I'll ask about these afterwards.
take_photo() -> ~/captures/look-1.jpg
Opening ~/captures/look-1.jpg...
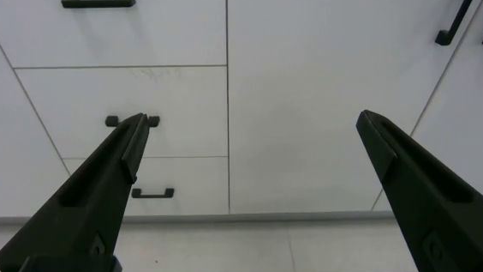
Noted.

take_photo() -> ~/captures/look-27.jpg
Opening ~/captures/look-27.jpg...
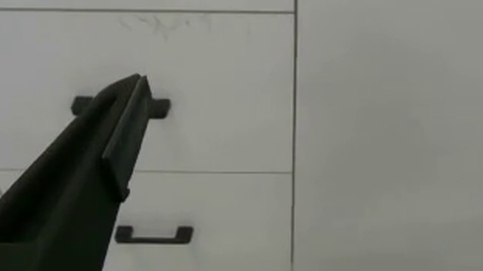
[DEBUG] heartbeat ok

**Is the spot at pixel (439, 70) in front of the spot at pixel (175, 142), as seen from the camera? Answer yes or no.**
Yes.

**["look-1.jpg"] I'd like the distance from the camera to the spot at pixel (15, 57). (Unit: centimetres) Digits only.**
47.4

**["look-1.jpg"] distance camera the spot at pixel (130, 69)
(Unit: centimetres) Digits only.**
49.1

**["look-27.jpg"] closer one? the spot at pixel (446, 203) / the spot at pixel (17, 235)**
spot at pixel (17, 235)

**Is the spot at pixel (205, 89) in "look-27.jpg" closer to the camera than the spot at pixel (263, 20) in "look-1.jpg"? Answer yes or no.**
No.

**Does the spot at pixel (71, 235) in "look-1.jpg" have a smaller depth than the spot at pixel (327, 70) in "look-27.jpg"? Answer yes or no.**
Yes.

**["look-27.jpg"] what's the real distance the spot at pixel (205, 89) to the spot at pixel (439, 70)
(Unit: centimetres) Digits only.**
24.9

